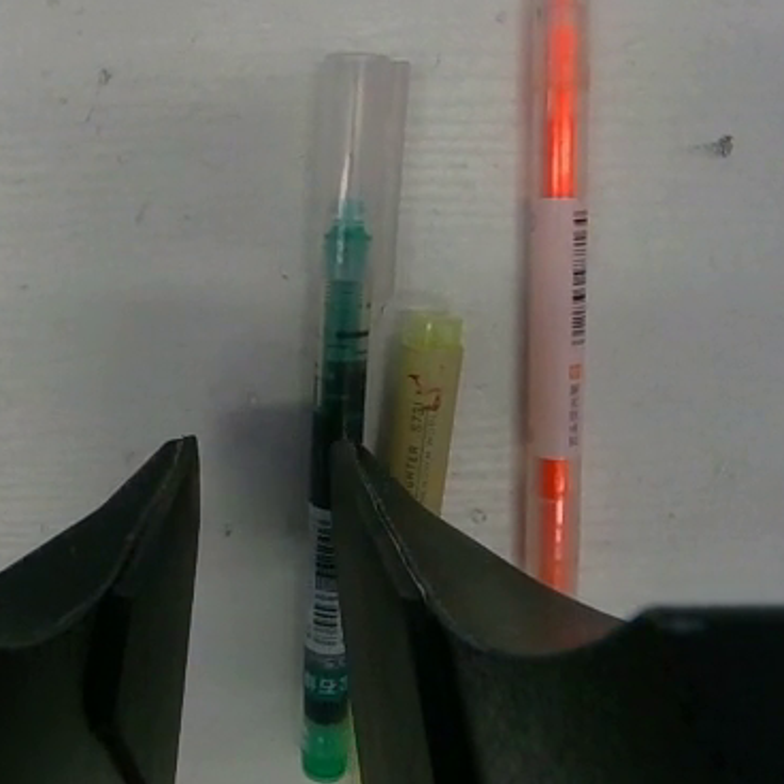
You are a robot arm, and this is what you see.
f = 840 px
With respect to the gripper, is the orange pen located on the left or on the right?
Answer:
right
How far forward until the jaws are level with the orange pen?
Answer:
1.1 inches
